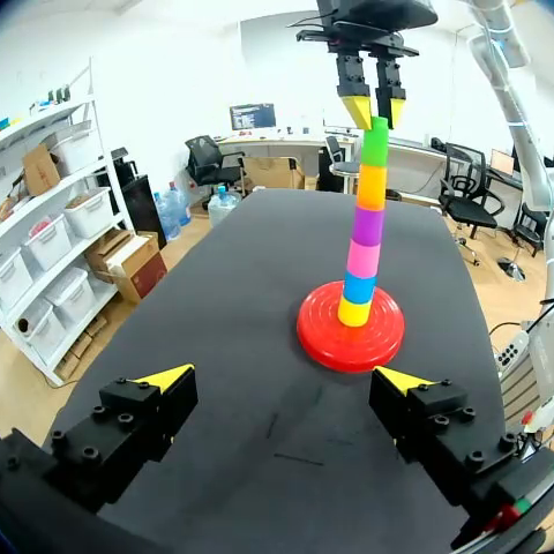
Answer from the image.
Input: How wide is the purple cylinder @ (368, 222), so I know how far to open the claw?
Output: Approximately 3.5cm
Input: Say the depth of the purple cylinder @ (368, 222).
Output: Approximately 26.8cm
